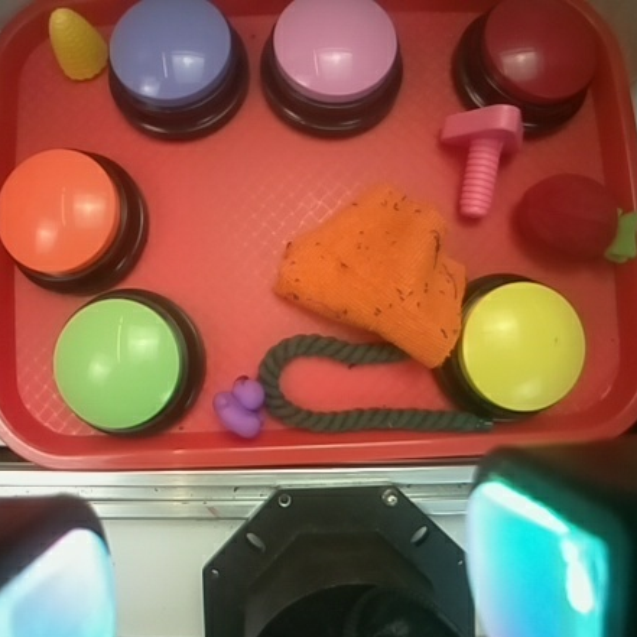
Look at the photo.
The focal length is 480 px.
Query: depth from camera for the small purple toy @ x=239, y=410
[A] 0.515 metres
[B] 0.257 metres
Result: B
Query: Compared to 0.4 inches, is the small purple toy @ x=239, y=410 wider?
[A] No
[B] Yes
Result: B
